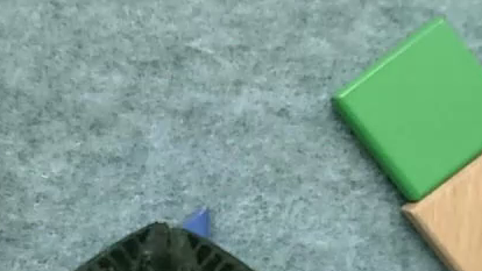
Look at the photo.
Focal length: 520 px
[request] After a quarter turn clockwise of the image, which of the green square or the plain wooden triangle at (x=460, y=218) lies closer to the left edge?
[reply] the plain wooden triangle
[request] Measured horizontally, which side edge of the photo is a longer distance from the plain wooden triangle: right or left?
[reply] left
